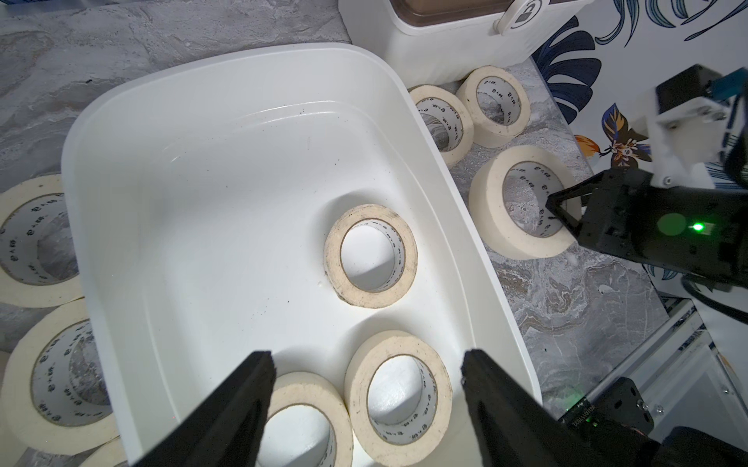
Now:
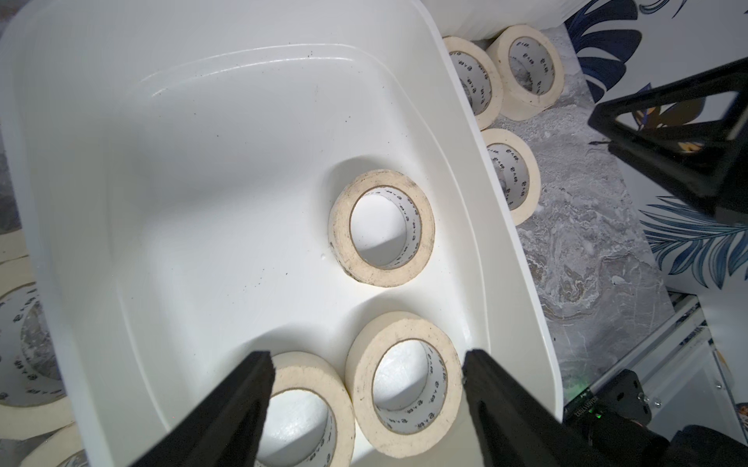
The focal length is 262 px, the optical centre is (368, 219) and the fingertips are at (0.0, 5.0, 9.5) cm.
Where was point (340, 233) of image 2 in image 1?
[332, 263]
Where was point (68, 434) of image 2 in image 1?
[108, 450]
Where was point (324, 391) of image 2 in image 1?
[323, 406]
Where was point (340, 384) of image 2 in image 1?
[338, 399]
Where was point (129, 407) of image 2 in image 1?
[157, 419]
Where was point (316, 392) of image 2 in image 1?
[316, 407]
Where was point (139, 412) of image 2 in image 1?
[165, 423]
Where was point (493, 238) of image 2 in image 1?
[468, 258]
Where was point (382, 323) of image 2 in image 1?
[374, 342]
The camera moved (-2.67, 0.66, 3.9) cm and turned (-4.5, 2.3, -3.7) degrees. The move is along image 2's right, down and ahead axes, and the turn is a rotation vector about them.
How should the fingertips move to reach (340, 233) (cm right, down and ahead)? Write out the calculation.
Same point in image 1: (332, 263)
Lens distortion: small
Without the rotation = (332, 263) rotated by (4.5, -2.3, 3.7) degrees = (320, 240)
Disparity in x = 320 - 340 = -20 px
Pixels from centre = 320 - 368 = -48 px
Depth = (focal length * move right - pixels from centre * move ahead) / disparity = (262 * (-2.67) - (-48) * 3.9) / (-20) = (-699.54 - (-187.2)) / (-20) = -512.34 / (-20) = 25.6 cm
Right of the camera = (x - centre x) * depth / focal length = (340 - 368) * 25.6 / 262 = -2.7 cm
Down from the camera = (y - centre y) * depth / focal length = (233 - 219) * 25.6 / 262 = 1.4 cm
From the fingertips = (right, down, depth) - fingertips = (-2.7, 1.4, 25.6) - (0.0, 5.0, 9.5) = (-2.7, -3.6, 16.1) cm
Would the fingertips close on that exact spot? no
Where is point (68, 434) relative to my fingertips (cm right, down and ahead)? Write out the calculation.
Same point in image 1: (108, 450)
Lens distortion: small, but non-square pixels can throw off triangulation
Depth by eye ≈ 18.4 cm
Right of the camera ≈ -21.0 cm
Down from the camera ≈ 14.3 cm
From the fingertips = (right, down, depth) - fingertips = (-21.0, 14.3, 18.4) - (0.0, 5.0, 9.5) = (-21.0, 9.3, 8.9) cm
Would the fingertips close on that exact spot? no
